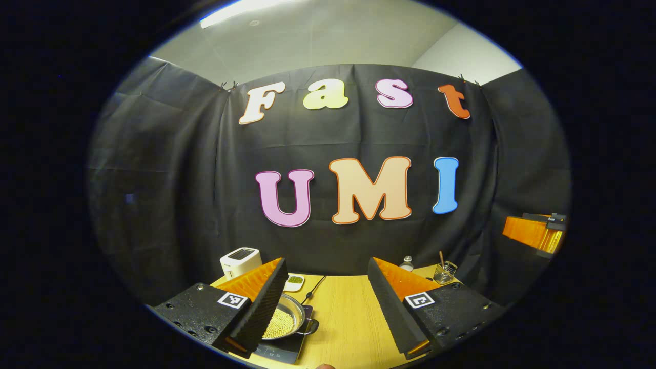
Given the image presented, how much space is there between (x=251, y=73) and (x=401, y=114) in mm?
1124

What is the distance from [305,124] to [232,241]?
0.807 metres

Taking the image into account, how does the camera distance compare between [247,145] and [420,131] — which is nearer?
[420,131]

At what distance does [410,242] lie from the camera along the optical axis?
0.646 meters

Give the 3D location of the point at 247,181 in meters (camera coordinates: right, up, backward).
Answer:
(-0.416, 0.034, -0.764)

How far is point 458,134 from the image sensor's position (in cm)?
58.9

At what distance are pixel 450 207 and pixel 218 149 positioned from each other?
4.287 feet

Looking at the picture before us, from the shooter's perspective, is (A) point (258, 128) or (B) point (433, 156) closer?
(B) point (433, 156)

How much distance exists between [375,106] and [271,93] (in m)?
0.595

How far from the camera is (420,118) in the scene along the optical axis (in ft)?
2.079

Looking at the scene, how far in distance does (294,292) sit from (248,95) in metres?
1.231

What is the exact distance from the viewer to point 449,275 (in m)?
0.446

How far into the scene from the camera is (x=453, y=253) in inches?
23.58

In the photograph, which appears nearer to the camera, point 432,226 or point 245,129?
point 432,226

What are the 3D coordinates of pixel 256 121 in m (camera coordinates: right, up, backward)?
(-0.396, 0.407, -0.771)

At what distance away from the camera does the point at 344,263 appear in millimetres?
691

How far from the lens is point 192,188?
0.658m

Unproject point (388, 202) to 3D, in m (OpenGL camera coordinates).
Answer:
(0.251, -0.074, -0.653)

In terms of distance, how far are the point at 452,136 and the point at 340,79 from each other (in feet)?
2.207

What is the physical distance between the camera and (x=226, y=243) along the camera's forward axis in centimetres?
76.8

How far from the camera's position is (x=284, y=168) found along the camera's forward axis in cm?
73.6
